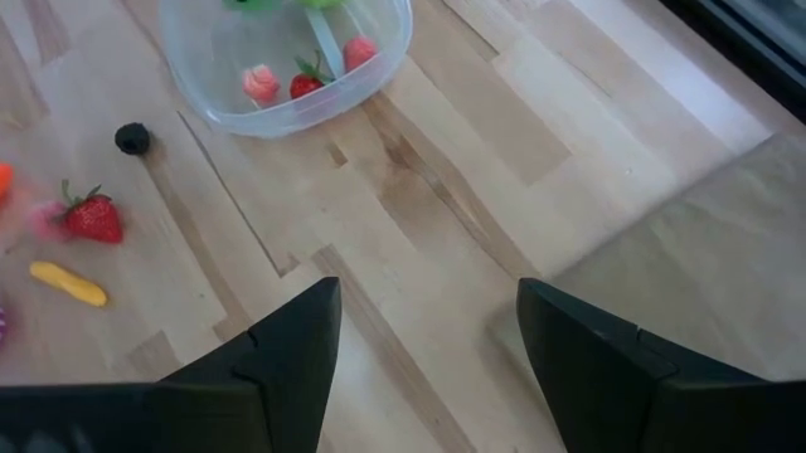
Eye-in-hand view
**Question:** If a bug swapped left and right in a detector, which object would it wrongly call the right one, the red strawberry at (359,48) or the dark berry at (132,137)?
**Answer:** the dark berry

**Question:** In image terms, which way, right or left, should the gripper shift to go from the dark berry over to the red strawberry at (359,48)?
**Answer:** right

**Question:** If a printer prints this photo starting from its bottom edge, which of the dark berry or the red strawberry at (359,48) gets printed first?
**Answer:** the dark berry

